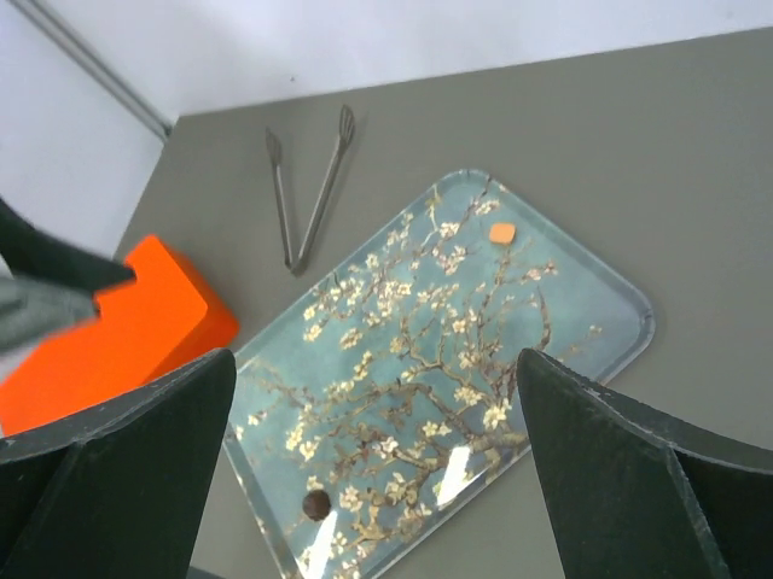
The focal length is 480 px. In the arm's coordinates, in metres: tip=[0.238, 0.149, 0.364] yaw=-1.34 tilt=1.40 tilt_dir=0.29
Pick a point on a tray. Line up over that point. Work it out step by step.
Tray: pixel (377, 397)
Spot straight below the gripper: (513, 489)
Offset right in the picture ≈ -0.133 m
Offset up in the picture ≈ 0.100 m
Picture right, in the arm's axes = (cos(yaw), sin(yaw)) = (cos(-1.34), sin(-1.34)) = (0.229, -0.973)
Picture up, in the arm's axes = (-sin(yaw), cos(yaw)) = (0.973, 0.229)
Move = offset right × picture right + offset up × picture up = -0.133 × (0.229, -0.973) + 0.100 × (0.973, 0.229) = (0.067, 0.152) m
New position = tip + move = (0.238, 0.149) + (0.067, 0.152) = (0.305, 0.301) m
Length of the move = √(0.067² + 0.152²) = 0.166 m
Lined up before moving (within 0.02 m)? 0.166 ≥ 0.02, so no
